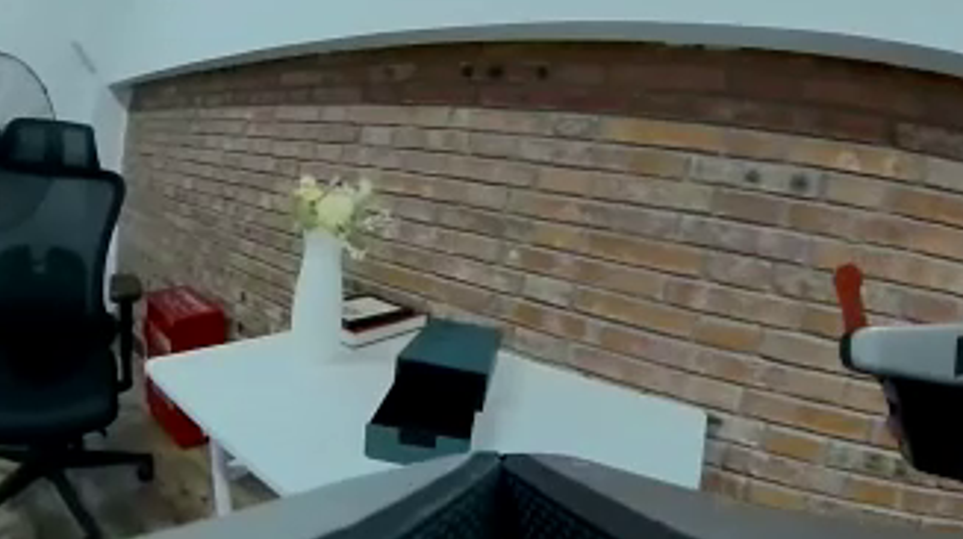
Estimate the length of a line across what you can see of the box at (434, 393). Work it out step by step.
Actual span ~ 14.8 cm
Edges: (393, 383), (484, 406)
Span in the image = sqrt((484 - 393)**2 + (406 - 383)**2) = 94 px
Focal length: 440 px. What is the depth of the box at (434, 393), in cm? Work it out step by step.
Distance = focal length * actual span / span in the image = 440 * 14.8 / 94 = 69.3 cm
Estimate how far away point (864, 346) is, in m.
0.19
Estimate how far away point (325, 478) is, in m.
0.46
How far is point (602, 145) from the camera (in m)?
0.88
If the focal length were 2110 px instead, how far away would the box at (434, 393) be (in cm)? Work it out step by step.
Distance = focal length * actual span / span in the image = 2110 * 14.8 / 94 = 332.2 cm
